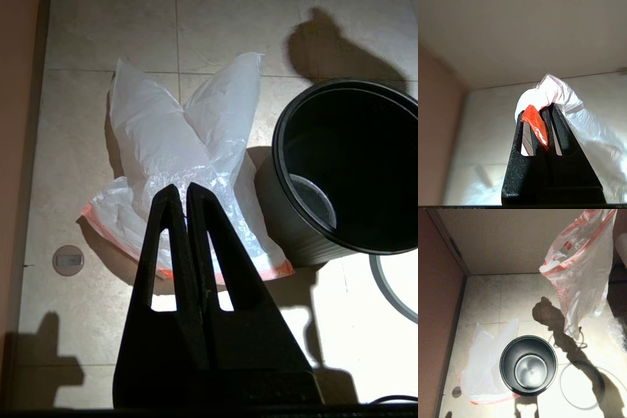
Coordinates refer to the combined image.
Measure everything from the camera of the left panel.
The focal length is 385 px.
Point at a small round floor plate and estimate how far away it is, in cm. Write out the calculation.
Pixel: (67, 260)
Edge pixels: (52, 260), (84, 260)
Apparent size = 84 - 52 = 32 px
Actual size ≈ 6.3 cm
Distance from the camera = focal length · actual size / apparent size = 385 · 6.3 / 32 = 75.8 cm
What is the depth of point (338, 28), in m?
1.074
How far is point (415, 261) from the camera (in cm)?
74.8
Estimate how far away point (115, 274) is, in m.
0.764
